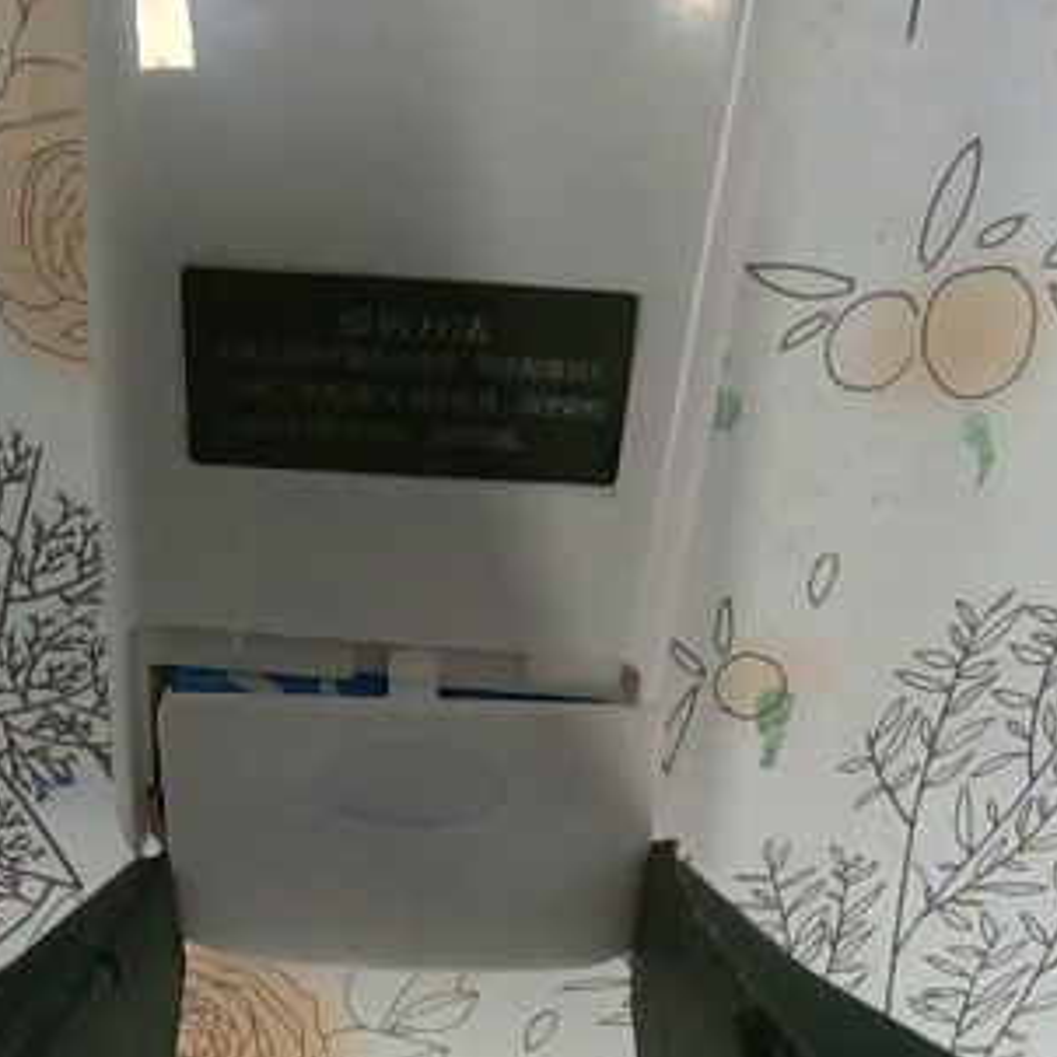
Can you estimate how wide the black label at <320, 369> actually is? 1.6 centimetres.
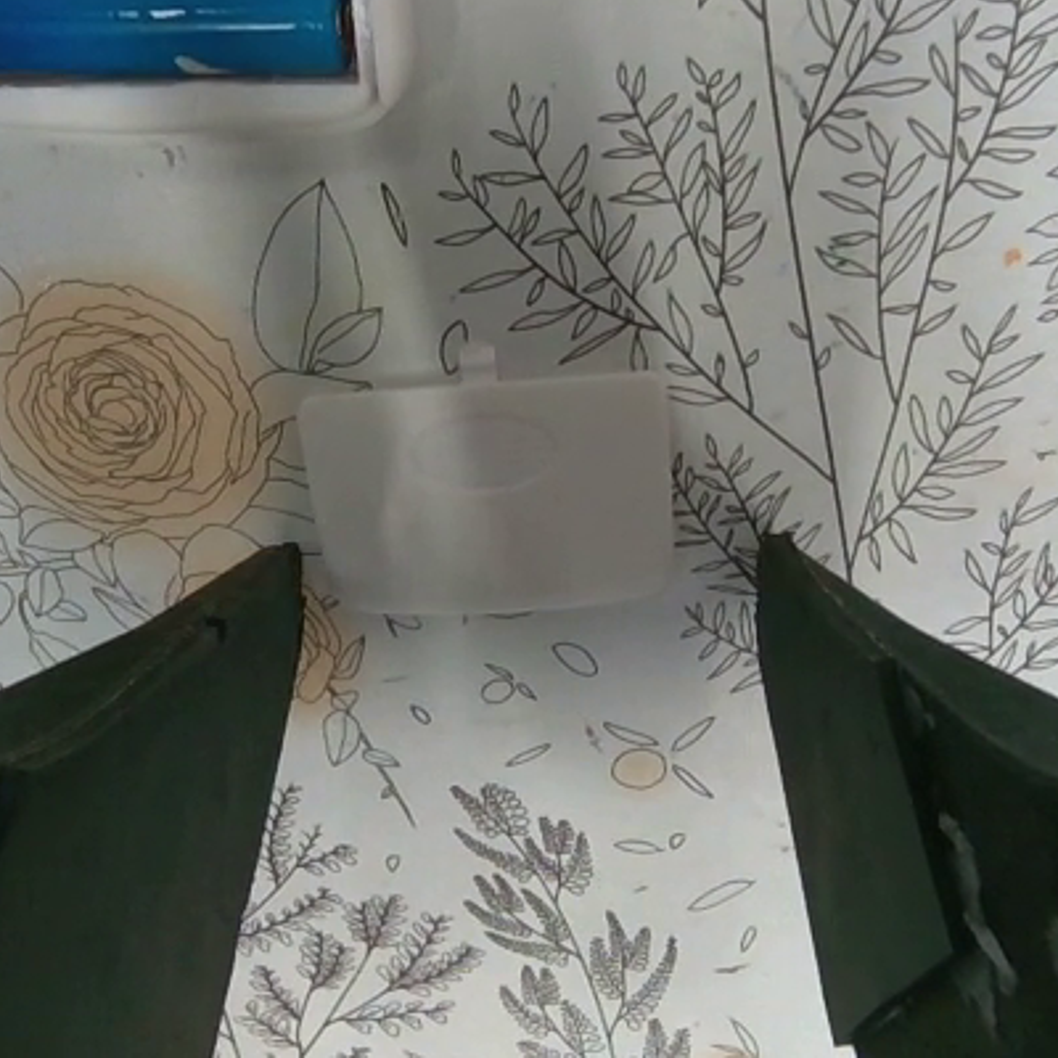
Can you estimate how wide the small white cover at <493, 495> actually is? 5.0 centimetres.
